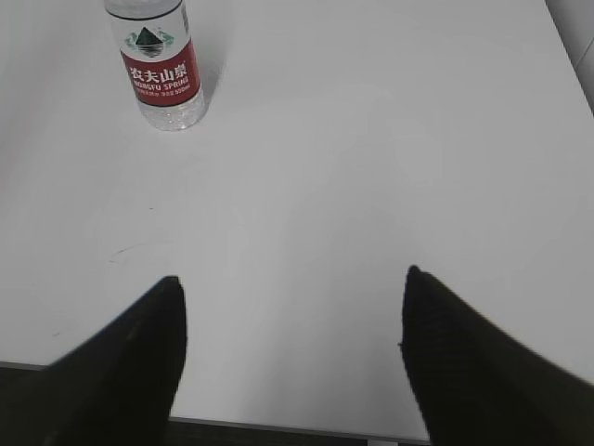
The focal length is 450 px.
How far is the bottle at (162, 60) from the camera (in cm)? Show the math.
Physical size ≈ 6.0 cm
Endpoints: (125, 68), (194, 54)
Size in the image = sqrt((194 - 125)^2 + (68 - 54)^2) = 70 px
Depth = focal length * physical size / size in the image = 450 * 6.0 / 70 = 38.6 cm
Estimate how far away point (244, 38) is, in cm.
54.9
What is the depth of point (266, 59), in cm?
52.8
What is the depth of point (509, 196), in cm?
42.4
